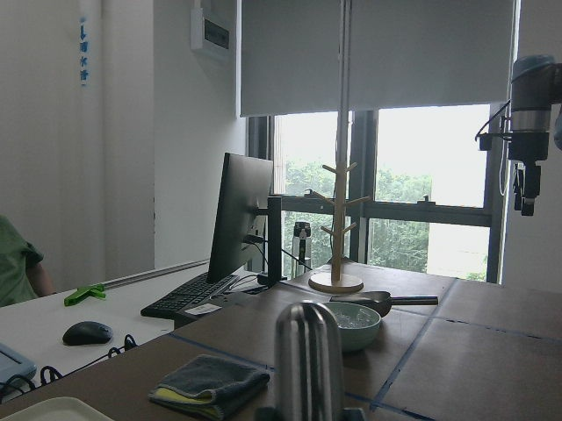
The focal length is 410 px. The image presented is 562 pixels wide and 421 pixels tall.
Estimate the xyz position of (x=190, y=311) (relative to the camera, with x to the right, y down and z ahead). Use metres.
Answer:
(-0.222, 0.241, 0.995)

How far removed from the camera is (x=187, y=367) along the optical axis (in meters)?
0.615

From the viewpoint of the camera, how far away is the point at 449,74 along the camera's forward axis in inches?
95.97

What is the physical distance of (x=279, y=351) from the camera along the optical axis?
14.2 cm

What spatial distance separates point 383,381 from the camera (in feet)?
2.022

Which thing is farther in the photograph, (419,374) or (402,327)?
(402,327)

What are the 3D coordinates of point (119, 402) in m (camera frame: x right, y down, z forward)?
(-0.214, 0.251, 0.541)

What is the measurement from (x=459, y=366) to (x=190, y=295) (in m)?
0.849

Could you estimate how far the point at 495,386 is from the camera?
0.608 m

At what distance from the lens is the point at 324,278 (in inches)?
46.22

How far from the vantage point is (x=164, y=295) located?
1.350 meters

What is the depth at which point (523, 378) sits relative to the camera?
636 mm

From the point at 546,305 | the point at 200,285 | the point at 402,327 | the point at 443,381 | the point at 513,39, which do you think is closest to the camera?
the point at 443,381

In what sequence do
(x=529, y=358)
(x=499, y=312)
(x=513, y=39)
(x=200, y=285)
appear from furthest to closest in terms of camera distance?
(x=513, y=39) → (x=200, y=285) → (x=499, y=312) → (x=529, y=358)

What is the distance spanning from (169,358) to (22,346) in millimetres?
477

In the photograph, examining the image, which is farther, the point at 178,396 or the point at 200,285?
the point at 200,285

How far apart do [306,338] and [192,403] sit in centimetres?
44.5

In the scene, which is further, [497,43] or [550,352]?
[497,43]

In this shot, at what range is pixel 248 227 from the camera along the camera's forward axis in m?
1.203

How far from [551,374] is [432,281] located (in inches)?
22.64

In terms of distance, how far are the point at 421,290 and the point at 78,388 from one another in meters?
0.861

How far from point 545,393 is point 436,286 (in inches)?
22.50

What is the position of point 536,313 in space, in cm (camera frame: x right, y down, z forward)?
(59.5, 23.5, 94.7)
